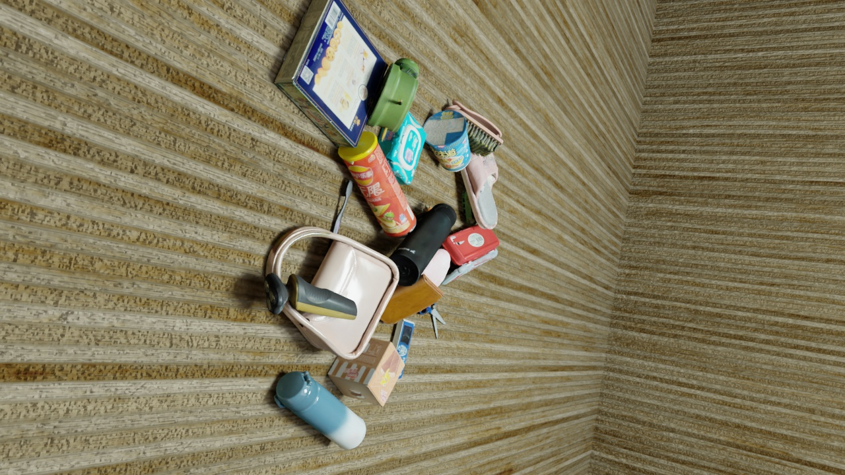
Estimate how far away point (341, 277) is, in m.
0.962
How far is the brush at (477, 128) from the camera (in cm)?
136.4
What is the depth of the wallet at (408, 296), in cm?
119.5
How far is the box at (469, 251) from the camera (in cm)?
147.1
